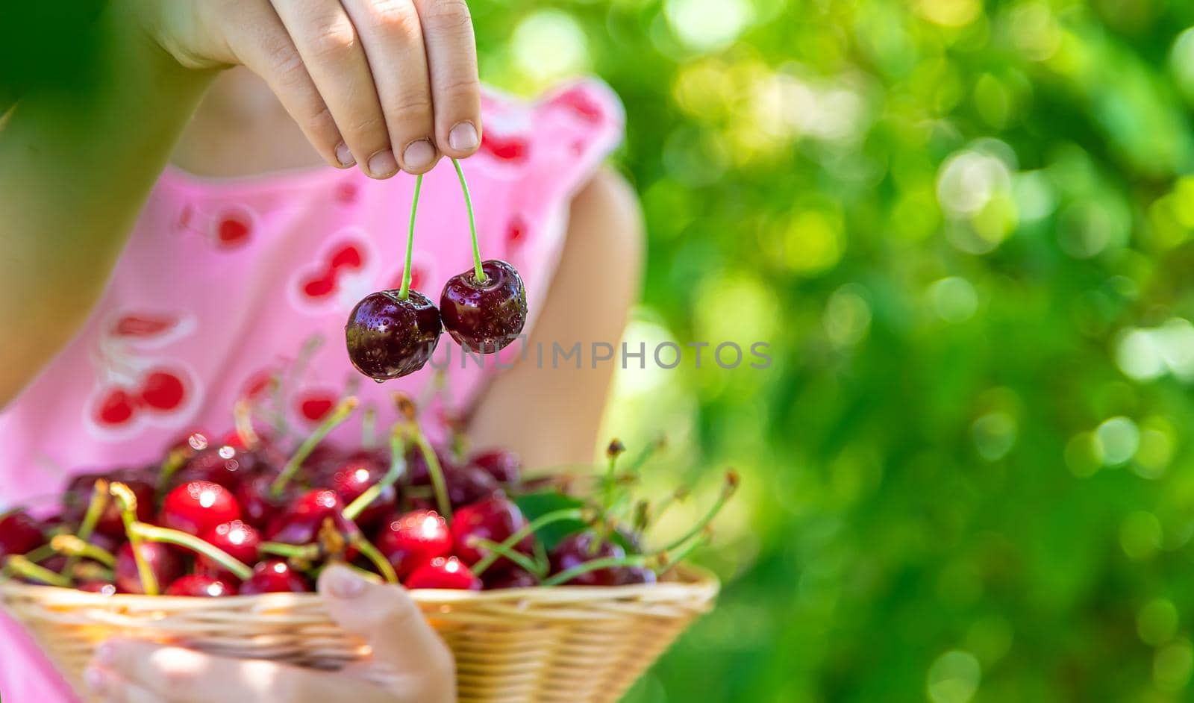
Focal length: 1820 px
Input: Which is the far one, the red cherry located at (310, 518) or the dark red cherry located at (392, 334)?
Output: the red cherry
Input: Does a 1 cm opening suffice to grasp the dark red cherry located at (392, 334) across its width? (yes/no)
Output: no
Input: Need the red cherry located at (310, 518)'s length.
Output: about 2.5 cm
